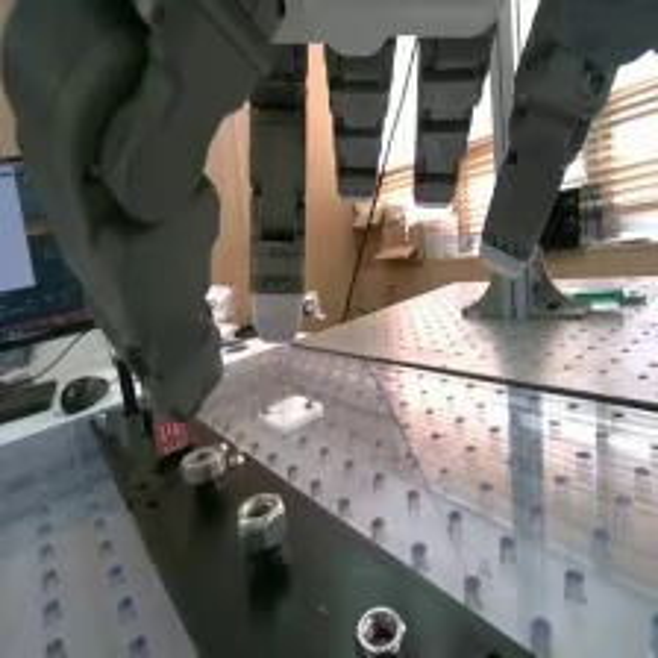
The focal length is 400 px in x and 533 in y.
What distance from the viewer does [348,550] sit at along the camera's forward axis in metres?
0.160

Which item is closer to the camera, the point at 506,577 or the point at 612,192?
the point at 506,577

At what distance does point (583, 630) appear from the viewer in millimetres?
122

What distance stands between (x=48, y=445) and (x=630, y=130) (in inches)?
100.27

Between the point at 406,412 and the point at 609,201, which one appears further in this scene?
the point at 609,201

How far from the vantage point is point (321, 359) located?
451 mm

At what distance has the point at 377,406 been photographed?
1.004 feet

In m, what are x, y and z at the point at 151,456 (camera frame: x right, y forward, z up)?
(-0.125, 0.275, -0.067)

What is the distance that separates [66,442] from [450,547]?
343 mm

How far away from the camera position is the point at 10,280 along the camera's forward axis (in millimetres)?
868

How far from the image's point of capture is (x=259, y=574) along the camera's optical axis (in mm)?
156

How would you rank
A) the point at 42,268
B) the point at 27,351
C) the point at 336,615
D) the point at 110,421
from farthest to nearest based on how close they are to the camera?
the point at 27,351, the point at 42,268, the point at 110,421, the point at 336,615

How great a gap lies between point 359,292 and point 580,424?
3.309m

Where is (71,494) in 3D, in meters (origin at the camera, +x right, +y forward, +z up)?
(-0.170, 0.259, -0.082)

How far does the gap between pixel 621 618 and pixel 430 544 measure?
0.064m

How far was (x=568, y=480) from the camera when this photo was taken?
18.6 centimetres

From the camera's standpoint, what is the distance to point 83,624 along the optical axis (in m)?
0.160

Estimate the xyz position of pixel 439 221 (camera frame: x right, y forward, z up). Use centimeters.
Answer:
(75.7, 287.4, 57.0)

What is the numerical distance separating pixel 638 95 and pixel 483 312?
213.6 centimetres

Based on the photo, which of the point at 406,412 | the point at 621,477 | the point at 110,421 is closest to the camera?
the point at 621,477

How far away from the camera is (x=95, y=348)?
108.2 cm

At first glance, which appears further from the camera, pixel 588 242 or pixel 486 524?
pixel 588 242

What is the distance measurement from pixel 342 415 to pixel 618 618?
0.643 ft
